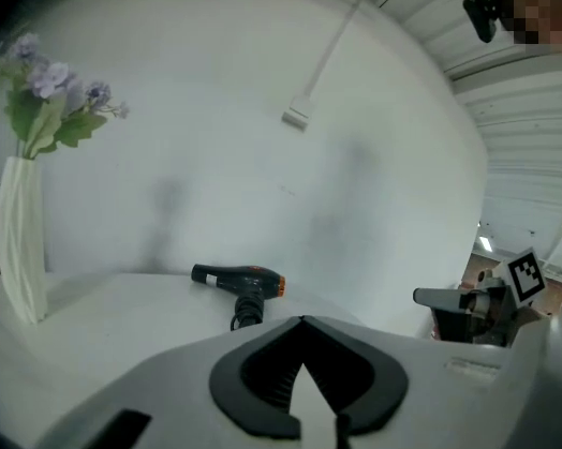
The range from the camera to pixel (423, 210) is 70.4 cm.
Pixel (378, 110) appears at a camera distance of 57.5 cm.
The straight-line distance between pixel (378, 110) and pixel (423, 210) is 56.9 cm.
